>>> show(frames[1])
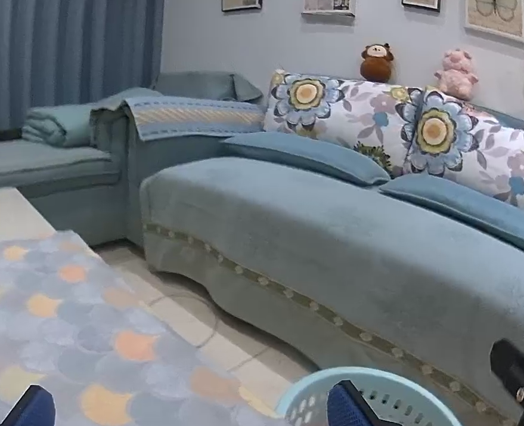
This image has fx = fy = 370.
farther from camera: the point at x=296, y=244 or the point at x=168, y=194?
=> The point at x=168, y=194 is farther.
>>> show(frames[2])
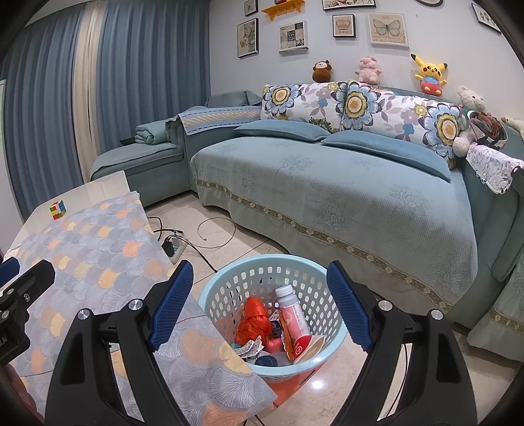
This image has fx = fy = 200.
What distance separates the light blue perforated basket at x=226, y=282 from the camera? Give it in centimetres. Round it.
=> 39 centimetres or so.
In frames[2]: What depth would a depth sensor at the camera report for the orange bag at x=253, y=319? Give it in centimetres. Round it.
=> Approximately 39 centimetres.
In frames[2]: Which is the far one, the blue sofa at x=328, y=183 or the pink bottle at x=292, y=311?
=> The blue sofa is the farther one.
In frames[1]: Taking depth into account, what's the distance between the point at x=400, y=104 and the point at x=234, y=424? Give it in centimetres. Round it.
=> I get 130 centimetres.
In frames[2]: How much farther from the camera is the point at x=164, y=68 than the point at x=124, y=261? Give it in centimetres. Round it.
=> The point at x=164, y=68 is farther by 140 centimetres.
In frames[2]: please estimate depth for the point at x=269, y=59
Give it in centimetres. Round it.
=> I'd say 149 centimetres.
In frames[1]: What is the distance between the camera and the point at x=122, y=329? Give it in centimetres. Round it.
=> Roughly 37 centimetres.
